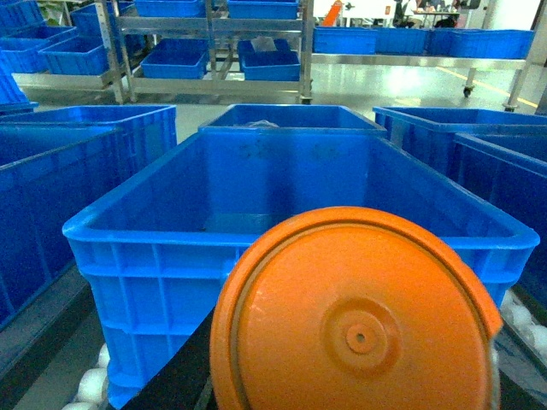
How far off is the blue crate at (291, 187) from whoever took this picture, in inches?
It's 25 in away.

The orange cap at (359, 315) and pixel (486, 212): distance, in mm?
I get 260 mm.

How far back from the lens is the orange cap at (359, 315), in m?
The orange cap at (359, 315) sits about 0.07 m away.

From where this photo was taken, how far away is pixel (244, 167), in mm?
624 mm, roughly.

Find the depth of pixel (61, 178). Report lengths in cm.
Its depth is about 46 cm.

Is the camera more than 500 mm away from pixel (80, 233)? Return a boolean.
False

